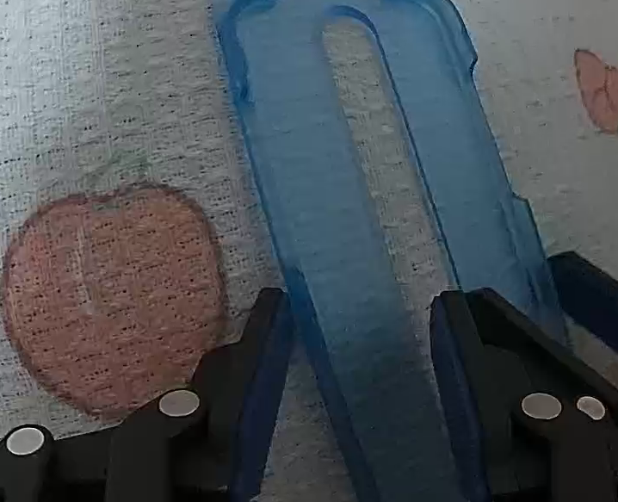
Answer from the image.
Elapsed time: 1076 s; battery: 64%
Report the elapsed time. 1076 s
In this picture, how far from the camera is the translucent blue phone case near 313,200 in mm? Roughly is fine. Approx. 135 mm
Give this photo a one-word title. Gripping
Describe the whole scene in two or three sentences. A see-through blue plastic piece with a long slot lies on a pale, textured cloth printed with reddish fruit. The dark jaws of a gripper reach in from the bottom of the view, on either side of part of the plastic piece.
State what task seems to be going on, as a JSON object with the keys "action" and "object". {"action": "grasping or positioning to grasp", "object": "translucent blue plastic piece"}
